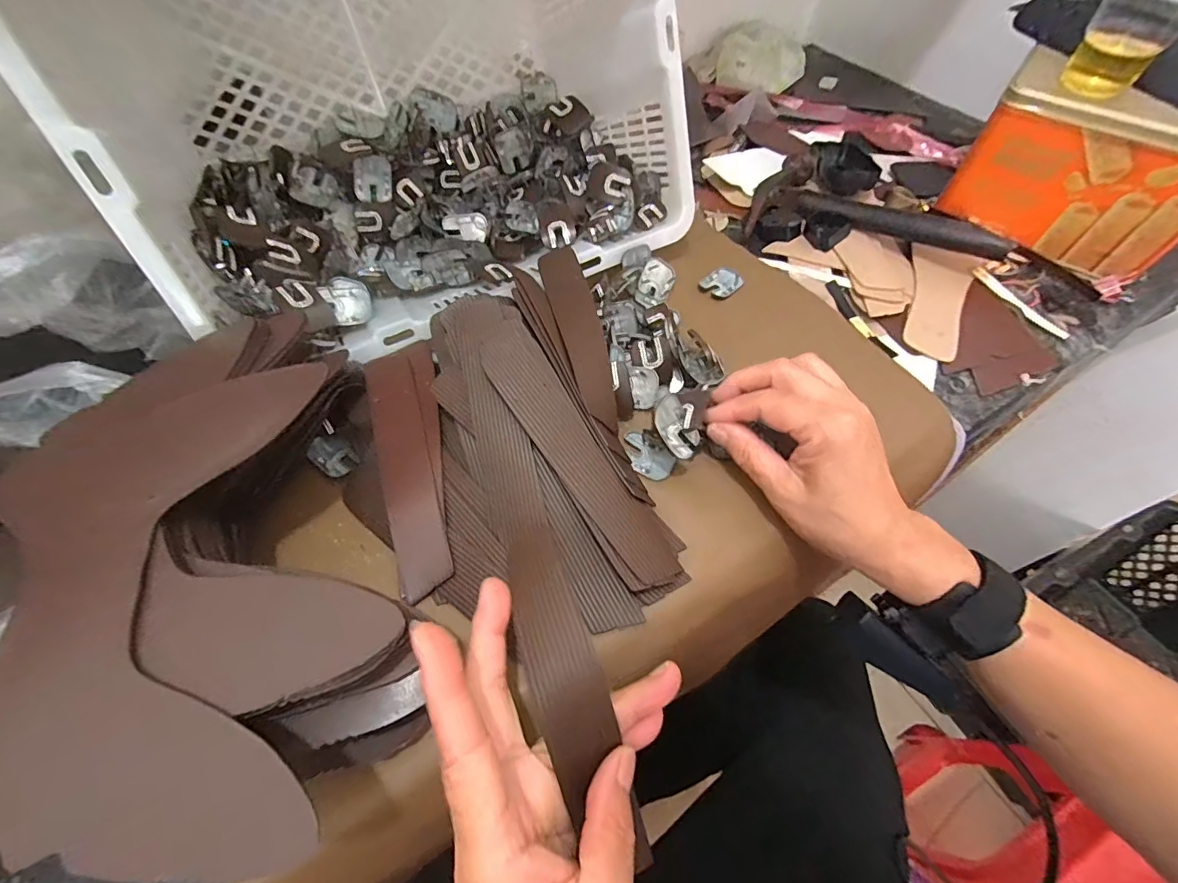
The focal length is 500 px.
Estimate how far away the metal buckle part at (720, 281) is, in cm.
43.8
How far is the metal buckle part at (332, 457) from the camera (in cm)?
33.9
